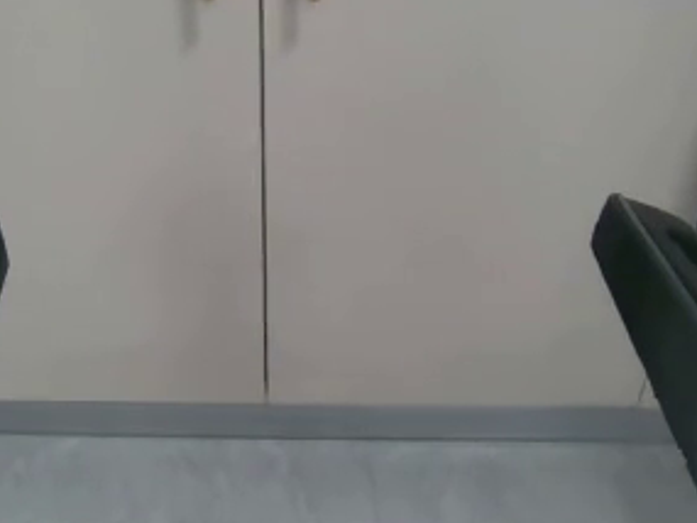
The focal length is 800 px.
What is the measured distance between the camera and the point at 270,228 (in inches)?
30.28

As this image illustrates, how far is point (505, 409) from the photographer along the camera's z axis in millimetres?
996

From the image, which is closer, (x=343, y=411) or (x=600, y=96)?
(x=600, y=96)

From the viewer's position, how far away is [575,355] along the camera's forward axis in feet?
2.97

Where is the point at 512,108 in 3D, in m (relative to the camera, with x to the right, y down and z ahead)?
(0.139, -0.133, 0.716)

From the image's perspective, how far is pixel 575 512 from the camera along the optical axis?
96.1cm

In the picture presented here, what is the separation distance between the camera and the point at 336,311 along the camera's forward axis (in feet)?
2.76

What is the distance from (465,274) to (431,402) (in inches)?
7.34

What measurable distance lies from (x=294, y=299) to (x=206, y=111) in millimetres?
228

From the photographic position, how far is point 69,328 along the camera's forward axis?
2.707 ft

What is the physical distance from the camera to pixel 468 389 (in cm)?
92.8

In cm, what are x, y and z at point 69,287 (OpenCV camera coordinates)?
(-28.7, 2.7, 79.1)

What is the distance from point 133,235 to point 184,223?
53mm

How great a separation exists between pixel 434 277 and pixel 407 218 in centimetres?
8.0

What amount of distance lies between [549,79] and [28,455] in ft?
2.43

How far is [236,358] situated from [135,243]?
0.18 m

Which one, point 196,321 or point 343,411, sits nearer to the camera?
point 196,321

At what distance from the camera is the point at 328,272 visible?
0.81 metres

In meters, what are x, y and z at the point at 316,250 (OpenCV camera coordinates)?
(-0.034, -0.011, 0.790)

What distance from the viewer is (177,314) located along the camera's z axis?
82.6 centimetres

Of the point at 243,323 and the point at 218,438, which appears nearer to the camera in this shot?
the point at 243,323
